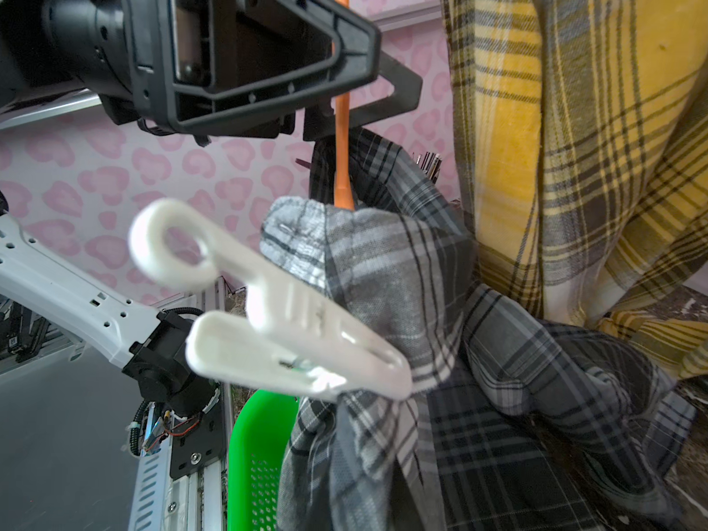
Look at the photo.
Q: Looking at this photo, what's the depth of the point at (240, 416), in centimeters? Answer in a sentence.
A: The estimated depth of the point at (240, 416) from the camera is 33.1 centimeters.
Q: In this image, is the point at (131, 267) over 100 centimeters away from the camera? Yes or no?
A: no
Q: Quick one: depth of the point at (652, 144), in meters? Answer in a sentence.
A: The distance from the camera to the point at (652, 144) is 0.185 meters.
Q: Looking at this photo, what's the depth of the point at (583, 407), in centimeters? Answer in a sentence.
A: Seen from the camera, the point at (583, 407) lies at a depth of 17.2 centimeters.
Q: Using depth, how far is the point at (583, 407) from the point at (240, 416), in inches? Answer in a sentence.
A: Measured point to point, the point at (583, 407) and the point at (240, 416) are 12.4 inches apart.
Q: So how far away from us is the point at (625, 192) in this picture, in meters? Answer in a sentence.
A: From the viewpoint of this photo, the point at (625, 192) is 0.196 meters away.
